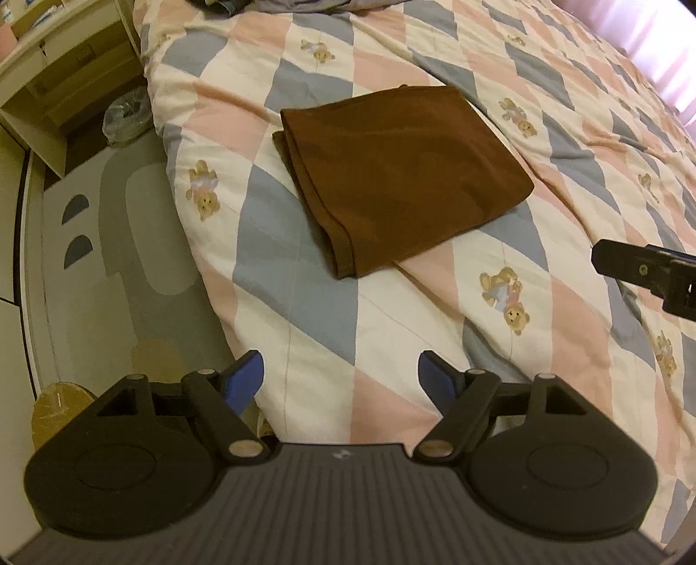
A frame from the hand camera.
Distance of the checked quilt at x=304, y=295 relative to the point at x=515, y=146? Answer in metres. Leave out the unit.
=> 0.387
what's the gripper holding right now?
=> nothing, it's empty
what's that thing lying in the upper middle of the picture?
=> it's a folded brown cloth.
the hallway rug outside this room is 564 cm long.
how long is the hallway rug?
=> the hallway rug is 564 cm long.
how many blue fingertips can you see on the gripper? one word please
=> two
Of the floor mat at x=112, y=244 and the checked quilt at x=304, y=295, which one is farther from the camera?
=> floor mat
